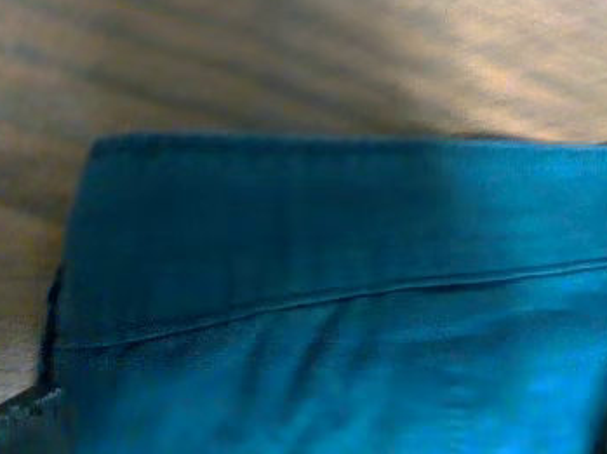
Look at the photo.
Could you estimate how far the garment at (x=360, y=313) is from the camera?
A: 0.148 metres B: 0.055 metres C: 0.090 metres D: 0.243 metres
=> A: 0.148 metres
what sideways move puts the gripper in line with the garment in m?
=> 0.005 metres right
